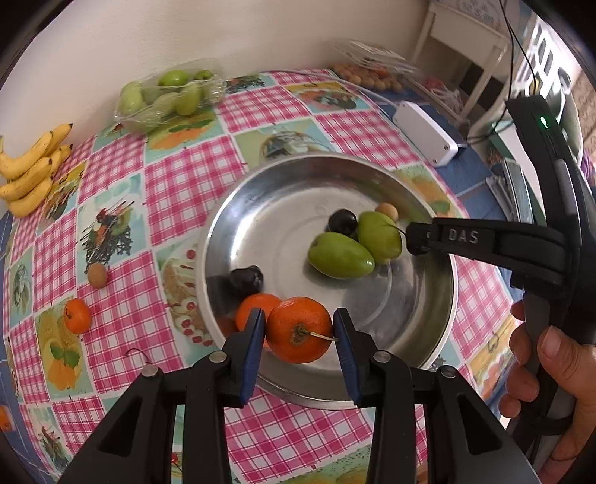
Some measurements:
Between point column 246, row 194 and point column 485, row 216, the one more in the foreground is point column 246, row 194.
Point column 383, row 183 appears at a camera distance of 227 mm.
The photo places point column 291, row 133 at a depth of 274 mm.
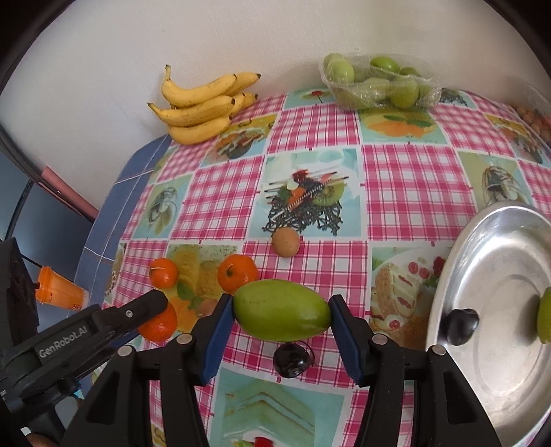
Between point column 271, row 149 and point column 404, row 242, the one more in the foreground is point column 404, row 242.
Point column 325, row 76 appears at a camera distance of 229 mm.
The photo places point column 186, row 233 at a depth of 261 mm.
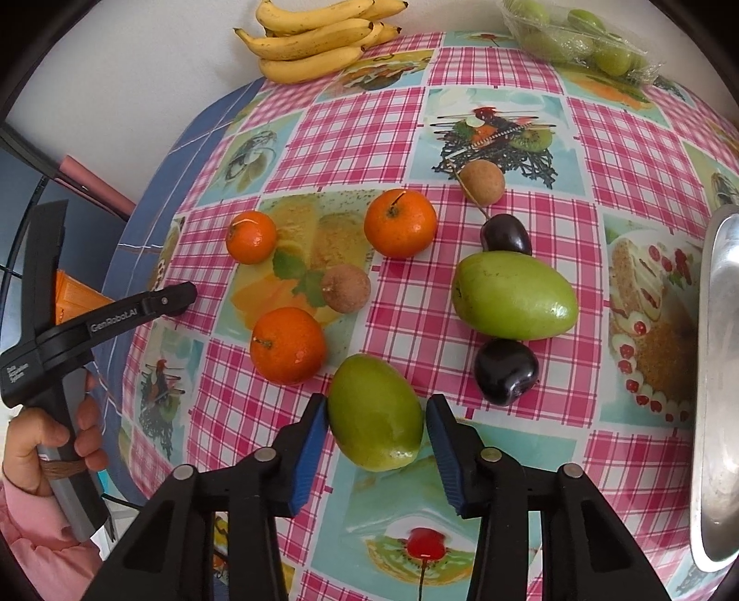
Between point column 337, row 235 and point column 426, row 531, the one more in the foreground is point column 426, row 531.
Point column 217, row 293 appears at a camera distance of 203 mm.
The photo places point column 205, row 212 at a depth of 244 mm.
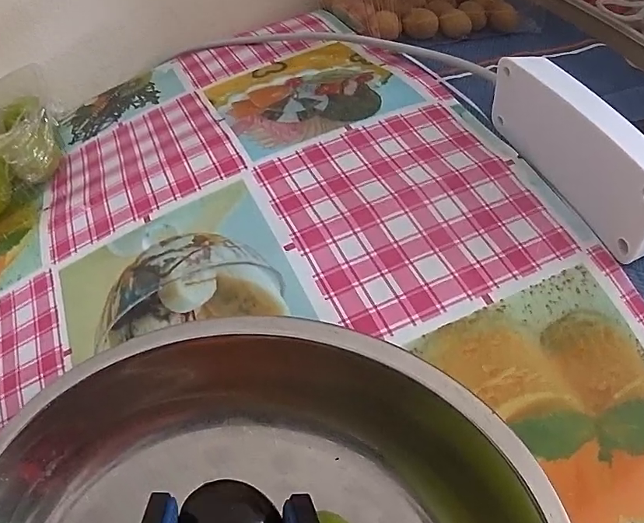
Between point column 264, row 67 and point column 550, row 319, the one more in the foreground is point column 550, row 319.
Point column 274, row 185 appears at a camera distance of 252 mm.
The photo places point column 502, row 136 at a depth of 260 mm.
